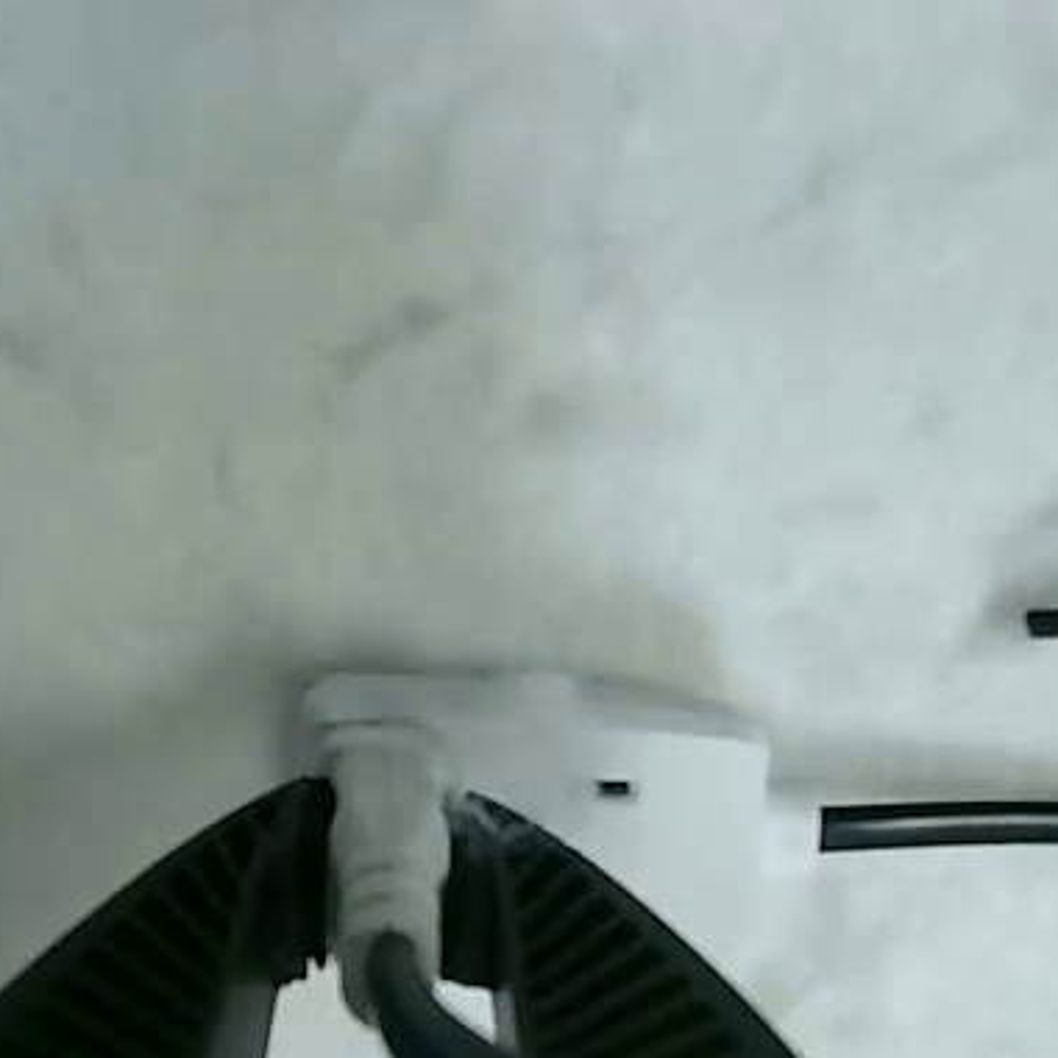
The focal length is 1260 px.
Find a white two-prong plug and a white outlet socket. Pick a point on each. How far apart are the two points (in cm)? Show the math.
White two-prong plug: pixel (380, 861), depth: about 12.0 cm
White outlet socket: pixel (605, 769), depth: about 13.6 cm
Difference in the image plane: about 2.5 cm
Depth difference = 13.6 - 12.0 = 1.6 cm
Straight-line distance = sqrt(difference in the image plane^2 + depth difference^2) = sqrt(2.5^2 + 1.6^2) = 3.0 cm
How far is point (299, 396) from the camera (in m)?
0.13
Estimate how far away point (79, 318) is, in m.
0.13
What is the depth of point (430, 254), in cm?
13.3
